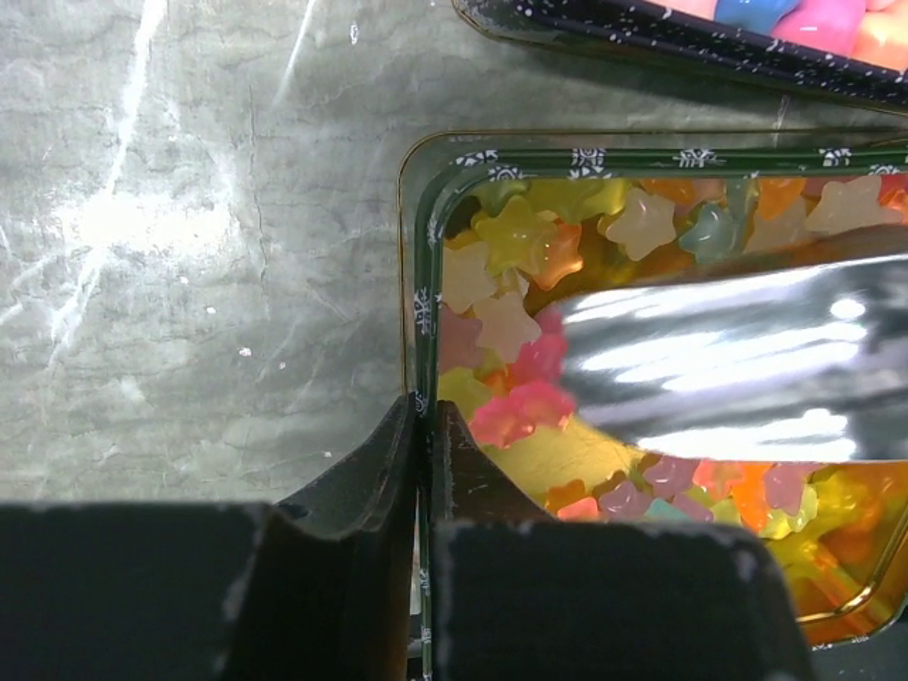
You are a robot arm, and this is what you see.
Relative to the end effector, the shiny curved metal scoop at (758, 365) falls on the right.
